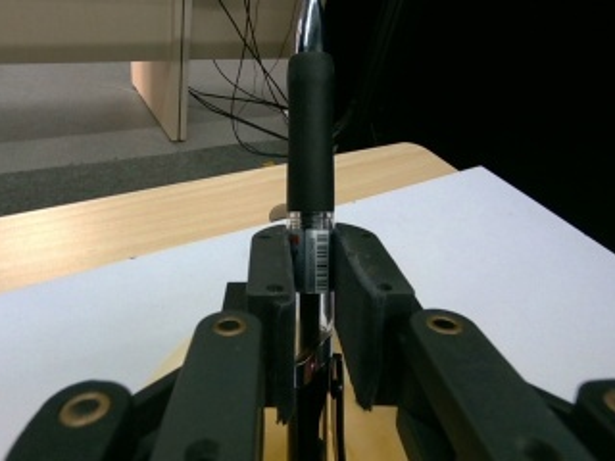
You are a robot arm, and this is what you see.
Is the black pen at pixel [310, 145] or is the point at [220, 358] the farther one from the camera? The black pen at pixel [310, 145]
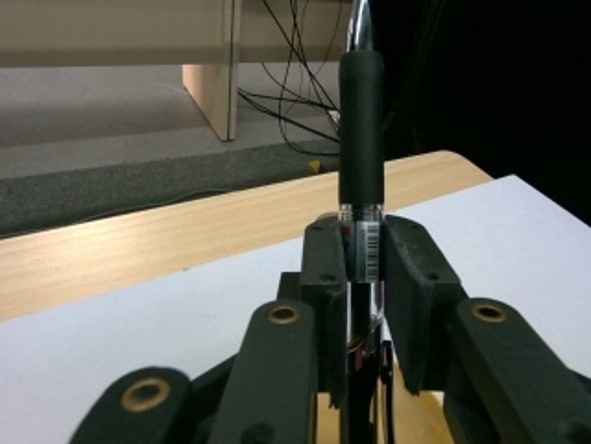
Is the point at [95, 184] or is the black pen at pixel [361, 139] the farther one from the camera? The point at [95, 184]
